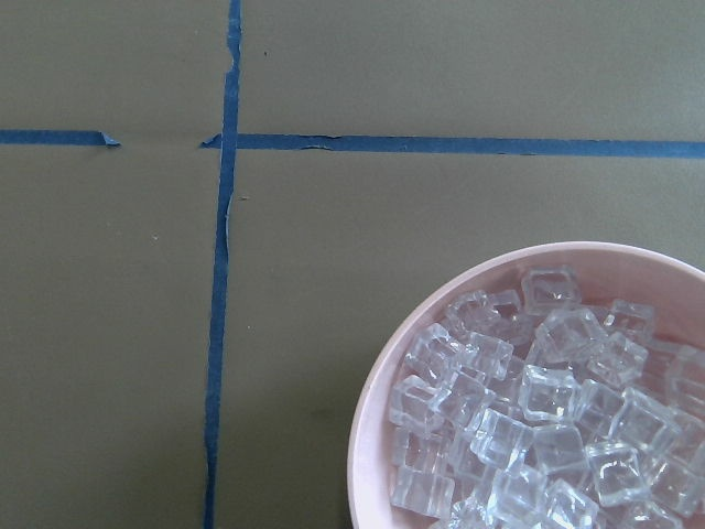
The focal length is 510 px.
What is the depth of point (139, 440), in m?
0.33
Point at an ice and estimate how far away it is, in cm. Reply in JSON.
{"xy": [549, 390], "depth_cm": 25.7}
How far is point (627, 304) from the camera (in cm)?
26.8
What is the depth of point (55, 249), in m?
0.34
